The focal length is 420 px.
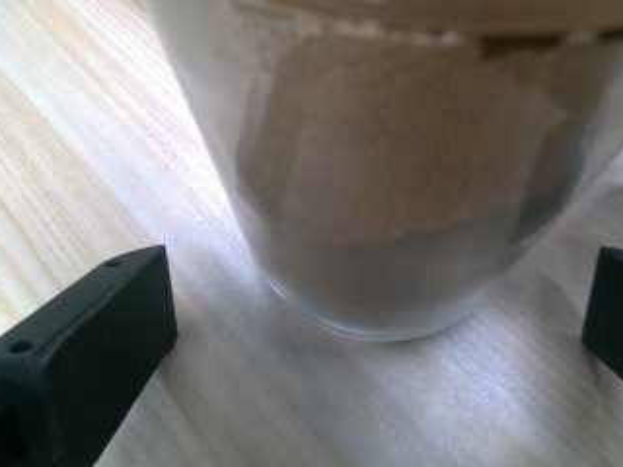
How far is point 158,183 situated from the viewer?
0.15 meters

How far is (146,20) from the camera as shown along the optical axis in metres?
0.19

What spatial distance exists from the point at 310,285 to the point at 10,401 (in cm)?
5.9

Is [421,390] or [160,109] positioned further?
[160,109]

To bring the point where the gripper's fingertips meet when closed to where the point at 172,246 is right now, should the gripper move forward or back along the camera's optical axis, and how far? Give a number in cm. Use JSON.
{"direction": "forward", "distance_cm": 3.3}

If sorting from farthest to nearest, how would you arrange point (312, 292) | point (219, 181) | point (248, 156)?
1. point (219, 181)
2. point (312, 292)
3. point (248, 156)

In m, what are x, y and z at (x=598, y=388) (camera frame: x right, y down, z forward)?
(0.081, 0.044, 0.114)

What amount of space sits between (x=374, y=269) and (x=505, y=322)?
64 mm

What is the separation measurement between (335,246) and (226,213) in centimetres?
7.8

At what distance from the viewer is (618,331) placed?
0.08 metres

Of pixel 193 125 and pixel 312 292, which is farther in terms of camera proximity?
pixel 193 125

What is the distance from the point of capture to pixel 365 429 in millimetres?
115

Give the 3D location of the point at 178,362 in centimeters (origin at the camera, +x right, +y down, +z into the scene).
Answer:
(-3.9, 3.8, 12.6)

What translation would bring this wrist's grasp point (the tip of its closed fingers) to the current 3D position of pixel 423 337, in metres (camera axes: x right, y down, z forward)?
(0.017, 0.025, 0.012)

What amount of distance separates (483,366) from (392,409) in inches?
1.15

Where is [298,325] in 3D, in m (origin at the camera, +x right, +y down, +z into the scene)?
(-0.004, 0.028, 0.129)

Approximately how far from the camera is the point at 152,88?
0.576 ft

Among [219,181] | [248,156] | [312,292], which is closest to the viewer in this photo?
[248,156]

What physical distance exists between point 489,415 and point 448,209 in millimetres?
79

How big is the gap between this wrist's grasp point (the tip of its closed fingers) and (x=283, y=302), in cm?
3.6

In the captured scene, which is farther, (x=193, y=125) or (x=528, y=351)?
(x=193, y=125)

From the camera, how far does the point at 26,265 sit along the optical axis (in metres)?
0.14

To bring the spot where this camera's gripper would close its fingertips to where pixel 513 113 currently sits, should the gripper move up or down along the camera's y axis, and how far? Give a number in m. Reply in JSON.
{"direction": "up", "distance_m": 0.021}

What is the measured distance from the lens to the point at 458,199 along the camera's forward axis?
0.06m

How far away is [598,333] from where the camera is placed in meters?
0.09

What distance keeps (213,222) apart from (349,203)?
0.09 meters

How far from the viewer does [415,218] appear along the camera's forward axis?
6.7 centimetres
